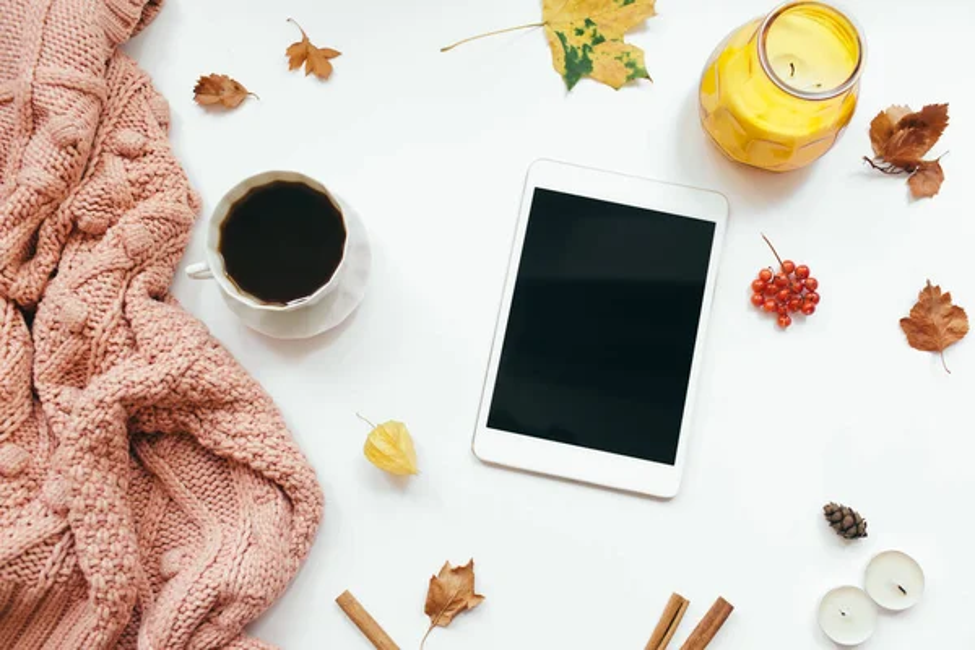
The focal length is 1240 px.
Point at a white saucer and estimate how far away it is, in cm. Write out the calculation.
Location: (329, 304)
Endpoints: (267, 335), (371, 252)
Apparent size = √((371 − 267)² + (335 − 252)²) = 133 px
Physical size ≈ 8.4 cm
Distance = focal length × physical size ÷ apparent size = 1240 × 8.4 ÷ 133 = 78.3 cm
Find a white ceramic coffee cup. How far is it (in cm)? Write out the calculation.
Location: (218, 260)
Endpoints: (186, 272), (343, 213)
Apparent size = √((343 − 186)² + (272 − 213)²) = 168 px
Physical size ≈ 10.2 cm
Distance = focal length × physical size ÷ apparent size = 1240 × 10.2 ÷ 168 = 75.3 cm
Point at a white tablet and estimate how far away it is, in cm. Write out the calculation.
Location: (603, 330)
Endpoints: (577, 480), (629, 177)
Apparent size = √((629 − 577)² + (480 − 177)²) = 307 px
Physical size ≈ 20.0 cm
Distance = focal length × physical size ÷ apparent size = 1240 × 20.0 ÷ 307 = 80.8 cm
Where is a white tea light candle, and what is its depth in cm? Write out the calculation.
Location: (894, 580)
Endpoints: (875, 558), (915, 603)
Apparent size = √((915 − 875)² + (603 − 558)²) = 60 px
Physical size ≈ 3.9 cm
Distance = focal length × physical size ÷ apparent size = 1240 × 3.9 ÷ 60 = 80.6 cm
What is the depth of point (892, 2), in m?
0.826
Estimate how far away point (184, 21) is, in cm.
82.9
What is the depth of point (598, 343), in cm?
81.0
